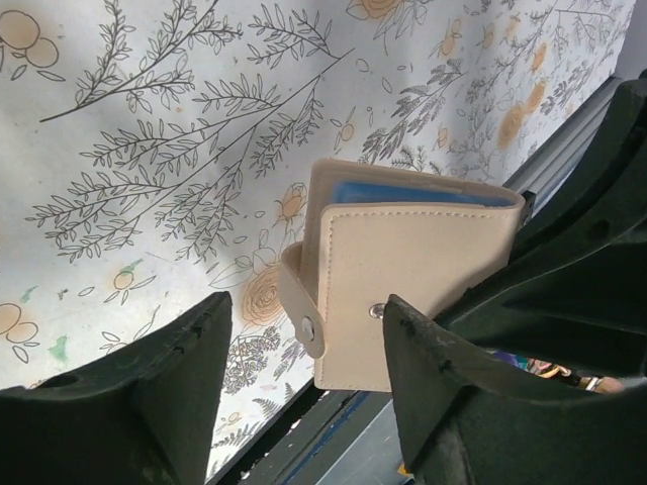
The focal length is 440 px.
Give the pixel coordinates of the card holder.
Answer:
(405, 288)

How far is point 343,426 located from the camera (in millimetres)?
400

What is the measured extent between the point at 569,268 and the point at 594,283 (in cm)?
1.2

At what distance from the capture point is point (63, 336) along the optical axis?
166mm

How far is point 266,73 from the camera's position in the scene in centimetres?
18.0

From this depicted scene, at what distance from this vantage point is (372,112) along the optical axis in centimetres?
23.9

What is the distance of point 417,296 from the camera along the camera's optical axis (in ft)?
0.581

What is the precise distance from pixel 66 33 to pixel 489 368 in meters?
0.144

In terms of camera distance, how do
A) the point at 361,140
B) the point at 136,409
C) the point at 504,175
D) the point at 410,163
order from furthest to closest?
1. the point at 504,175
2. the point at 410,163
3. the point at 361,140
4. the point at 136,409

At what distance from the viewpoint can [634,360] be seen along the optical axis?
0.166 m

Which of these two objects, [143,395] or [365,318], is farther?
[365,318]

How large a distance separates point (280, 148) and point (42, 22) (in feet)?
0.341

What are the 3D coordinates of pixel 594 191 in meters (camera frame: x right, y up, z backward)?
(0.097, 0.018, -0.158)

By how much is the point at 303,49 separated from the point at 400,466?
1.944 feet

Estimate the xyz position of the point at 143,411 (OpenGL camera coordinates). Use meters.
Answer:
(-0.030, -0.028, -0.071)

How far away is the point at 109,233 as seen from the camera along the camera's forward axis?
0.162 meters

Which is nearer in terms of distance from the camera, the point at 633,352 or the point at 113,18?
the point at 113,18

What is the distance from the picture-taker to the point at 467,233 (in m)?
0.160
